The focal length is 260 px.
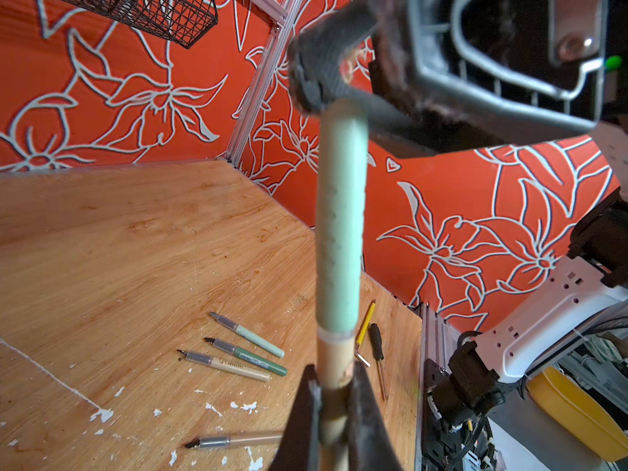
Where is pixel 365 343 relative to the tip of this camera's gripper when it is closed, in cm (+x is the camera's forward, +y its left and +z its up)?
(42.2, -9.8, -14.9)

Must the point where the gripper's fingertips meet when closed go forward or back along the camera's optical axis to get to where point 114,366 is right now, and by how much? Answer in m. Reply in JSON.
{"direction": "forward", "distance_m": 0.211}

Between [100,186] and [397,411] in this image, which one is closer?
[397,411]

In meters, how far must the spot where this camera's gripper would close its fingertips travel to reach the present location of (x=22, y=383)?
0.331

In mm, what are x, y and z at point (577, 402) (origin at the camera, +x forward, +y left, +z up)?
(679, -708, -418)

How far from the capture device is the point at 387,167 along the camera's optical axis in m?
0.700

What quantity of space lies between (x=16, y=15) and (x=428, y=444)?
2.614 feet

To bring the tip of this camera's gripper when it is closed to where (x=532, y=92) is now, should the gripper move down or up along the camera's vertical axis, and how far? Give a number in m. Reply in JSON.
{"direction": "up", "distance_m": 0.082}

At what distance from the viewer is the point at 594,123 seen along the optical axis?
0.234ft

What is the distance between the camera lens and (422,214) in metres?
0.701

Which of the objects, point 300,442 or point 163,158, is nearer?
point 300,442

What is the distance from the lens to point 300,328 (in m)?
0.471

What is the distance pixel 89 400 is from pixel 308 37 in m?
0.363

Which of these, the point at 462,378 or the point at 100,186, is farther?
the point at 100,186

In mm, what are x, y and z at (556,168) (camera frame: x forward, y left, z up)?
(555, -544, 141)

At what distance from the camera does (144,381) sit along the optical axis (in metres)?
0.310

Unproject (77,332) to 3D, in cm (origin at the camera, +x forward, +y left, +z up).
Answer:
(31.5, 26.2, -10.0)

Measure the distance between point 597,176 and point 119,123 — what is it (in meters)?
0.996

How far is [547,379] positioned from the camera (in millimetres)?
645

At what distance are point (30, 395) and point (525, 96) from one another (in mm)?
406

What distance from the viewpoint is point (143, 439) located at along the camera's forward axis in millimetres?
275

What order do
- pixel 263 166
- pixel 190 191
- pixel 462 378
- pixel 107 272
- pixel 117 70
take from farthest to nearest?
pixel 263 166, pixel 190 191, pixel 117 70, pixel 462 378, pixel 107 272

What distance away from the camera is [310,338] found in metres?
0.465

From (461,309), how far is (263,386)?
60.9 cm

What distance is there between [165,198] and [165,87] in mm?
221

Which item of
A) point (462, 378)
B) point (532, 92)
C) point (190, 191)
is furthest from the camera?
point (190, 191)

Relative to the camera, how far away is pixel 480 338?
41.1 cm
